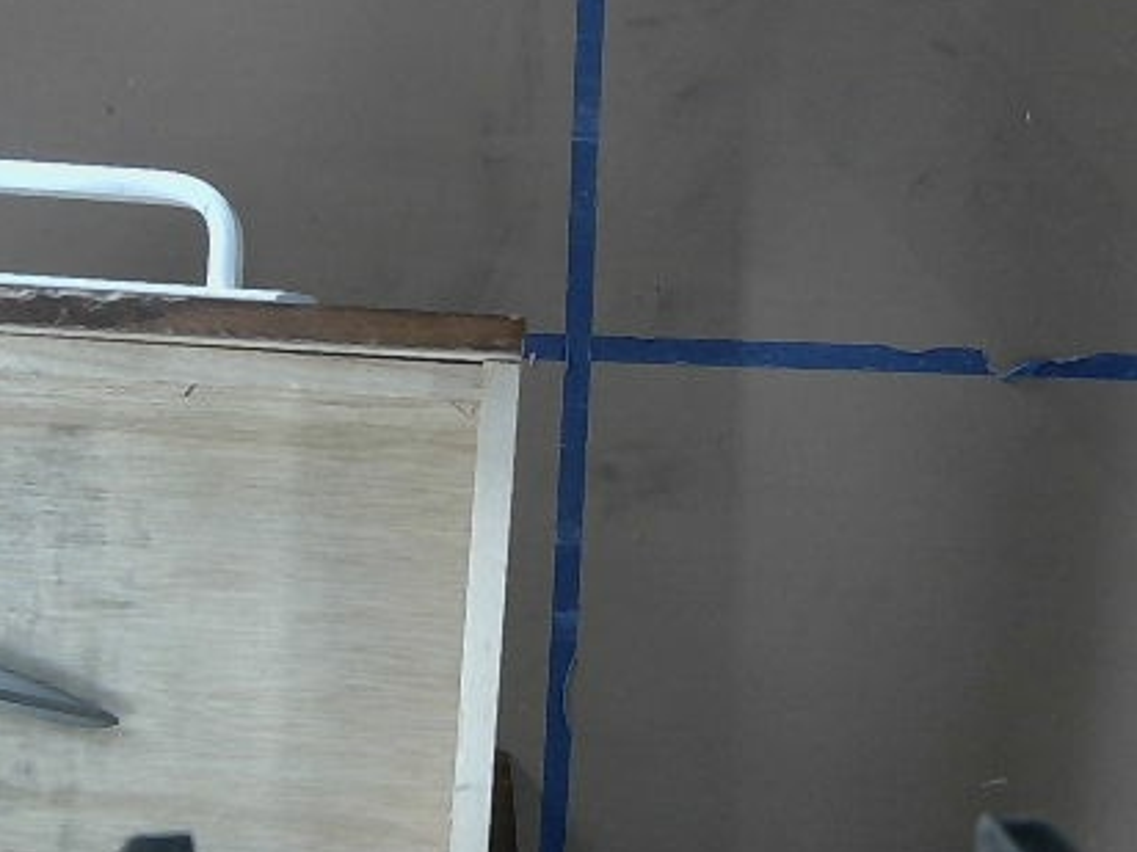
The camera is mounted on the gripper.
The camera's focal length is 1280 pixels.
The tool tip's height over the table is 0.321m.
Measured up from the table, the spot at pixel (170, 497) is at 0.112m.
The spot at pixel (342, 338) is 0.172m above the table.
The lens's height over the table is 0.475m.
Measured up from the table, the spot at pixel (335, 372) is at 0.148m.
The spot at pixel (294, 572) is 0.115m above the table.
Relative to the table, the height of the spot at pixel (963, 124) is 0.000m.
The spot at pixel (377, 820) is 0.122m above the table.
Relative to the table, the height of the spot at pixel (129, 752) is 0.121m.
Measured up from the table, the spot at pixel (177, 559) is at 0.114m.
